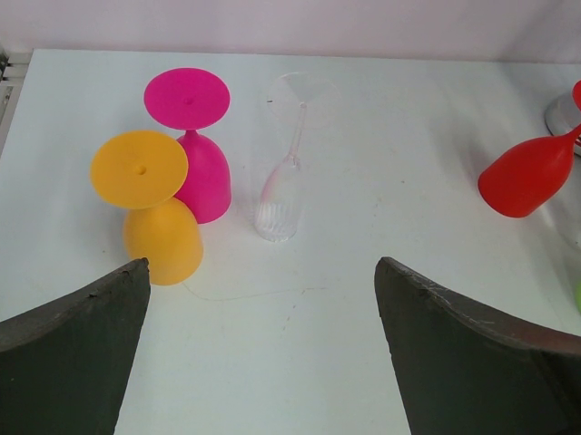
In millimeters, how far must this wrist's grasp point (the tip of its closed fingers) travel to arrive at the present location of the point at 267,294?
295

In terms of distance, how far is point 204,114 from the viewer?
33.6cm

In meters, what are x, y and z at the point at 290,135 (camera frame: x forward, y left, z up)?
(0.551, 0.000, 0.115)

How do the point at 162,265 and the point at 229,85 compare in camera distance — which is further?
the point at 229,85

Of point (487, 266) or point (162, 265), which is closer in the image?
point (162, 265)

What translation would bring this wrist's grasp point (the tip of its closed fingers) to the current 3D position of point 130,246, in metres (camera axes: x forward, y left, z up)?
(0.224, 0.146, -0.010)

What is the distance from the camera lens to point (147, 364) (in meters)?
0.38

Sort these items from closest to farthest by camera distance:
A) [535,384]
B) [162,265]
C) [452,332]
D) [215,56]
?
1. [535,384]
2. [452,332]
3. [162,265]
4. [215,56]

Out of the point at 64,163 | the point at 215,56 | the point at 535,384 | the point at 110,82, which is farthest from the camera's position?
the point at 215,56

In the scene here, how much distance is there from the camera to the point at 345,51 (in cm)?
64.0

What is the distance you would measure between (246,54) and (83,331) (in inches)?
23.55

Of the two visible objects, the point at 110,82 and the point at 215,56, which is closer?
the point at 110,82

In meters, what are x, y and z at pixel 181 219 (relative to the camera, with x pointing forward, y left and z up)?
(0.370, 0.106, -0.002)

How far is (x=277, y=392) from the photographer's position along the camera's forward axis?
1.273 feet

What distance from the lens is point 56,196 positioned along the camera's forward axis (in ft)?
1.49

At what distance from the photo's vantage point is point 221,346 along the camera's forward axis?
401 mm

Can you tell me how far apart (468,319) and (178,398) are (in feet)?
1.16

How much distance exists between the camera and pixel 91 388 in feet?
0.31

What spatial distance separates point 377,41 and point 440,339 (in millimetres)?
628

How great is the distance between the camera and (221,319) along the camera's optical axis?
0.41 metres

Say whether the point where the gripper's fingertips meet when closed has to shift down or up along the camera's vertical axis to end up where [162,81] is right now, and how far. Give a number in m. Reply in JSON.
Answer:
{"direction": "up", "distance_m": 0.142}

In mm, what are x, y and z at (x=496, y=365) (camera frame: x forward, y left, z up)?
(74, -38, -27)

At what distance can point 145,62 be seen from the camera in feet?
1.90

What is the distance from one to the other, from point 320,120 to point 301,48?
0.36 metres

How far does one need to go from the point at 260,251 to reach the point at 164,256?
0.12 m

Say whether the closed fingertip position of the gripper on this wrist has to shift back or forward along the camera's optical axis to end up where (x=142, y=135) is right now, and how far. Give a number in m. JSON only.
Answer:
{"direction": "forward", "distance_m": 0.165}

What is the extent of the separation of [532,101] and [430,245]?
13.85 inches
